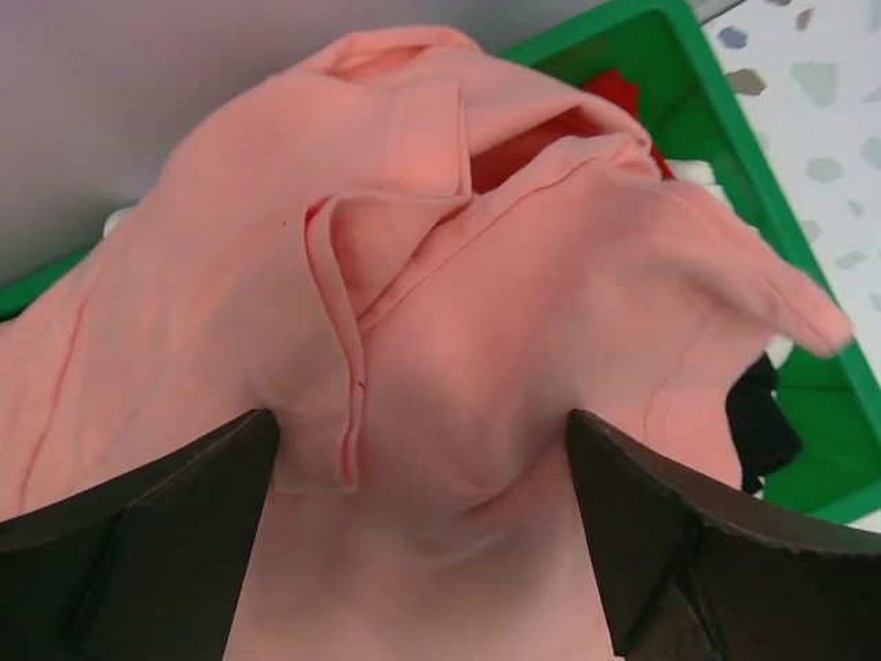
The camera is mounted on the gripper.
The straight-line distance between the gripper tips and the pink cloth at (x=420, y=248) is 4.8cm.
